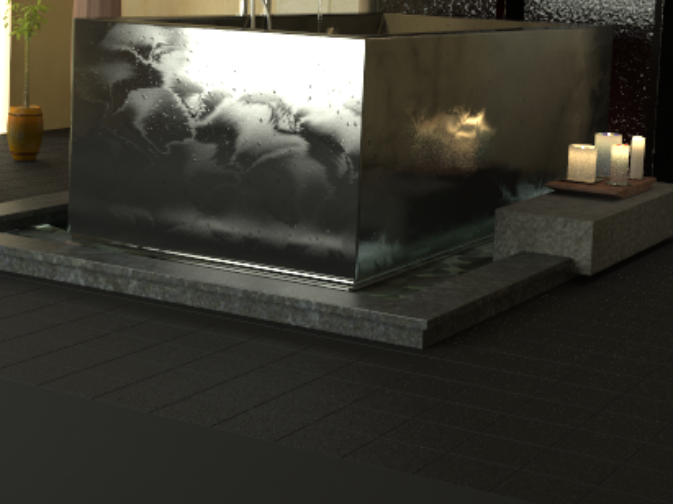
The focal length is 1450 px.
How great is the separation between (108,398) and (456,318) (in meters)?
1.07

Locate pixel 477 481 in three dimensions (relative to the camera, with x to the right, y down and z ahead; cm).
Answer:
(26, 43, 279)

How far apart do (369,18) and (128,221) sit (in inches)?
76.2

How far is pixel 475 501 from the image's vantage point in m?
2.69

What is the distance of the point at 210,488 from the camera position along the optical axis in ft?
8.84

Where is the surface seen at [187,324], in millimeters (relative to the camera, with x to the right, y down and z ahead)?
(-391, 189, 3837)

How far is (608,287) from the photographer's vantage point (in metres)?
4.52

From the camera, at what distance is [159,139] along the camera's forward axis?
448 cm

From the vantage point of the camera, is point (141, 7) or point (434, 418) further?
point (141, 7)

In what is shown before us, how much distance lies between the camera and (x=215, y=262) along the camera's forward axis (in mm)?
4450

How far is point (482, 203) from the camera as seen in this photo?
4.94m

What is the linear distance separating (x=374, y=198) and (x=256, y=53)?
554mm

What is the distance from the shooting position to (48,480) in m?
2.70

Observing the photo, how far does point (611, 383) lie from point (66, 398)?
1.27 meters

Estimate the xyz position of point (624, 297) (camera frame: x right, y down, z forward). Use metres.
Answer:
(0.86, 0.13, 4.39)

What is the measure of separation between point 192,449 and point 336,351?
816mm

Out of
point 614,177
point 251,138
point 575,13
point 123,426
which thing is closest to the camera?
point 123,426

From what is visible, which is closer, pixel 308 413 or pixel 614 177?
pixel 308 413

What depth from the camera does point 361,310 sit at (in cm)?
375

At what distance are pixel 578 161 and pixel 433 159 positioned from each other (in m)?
0.72

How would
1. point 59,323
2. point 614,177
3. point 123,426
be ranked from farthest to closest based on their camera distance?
point 614,177, point 59,323, point 123,426

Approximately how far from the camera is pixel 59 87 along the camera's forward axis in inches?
307

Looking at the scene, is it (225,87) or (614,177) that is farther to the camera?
(614,177)
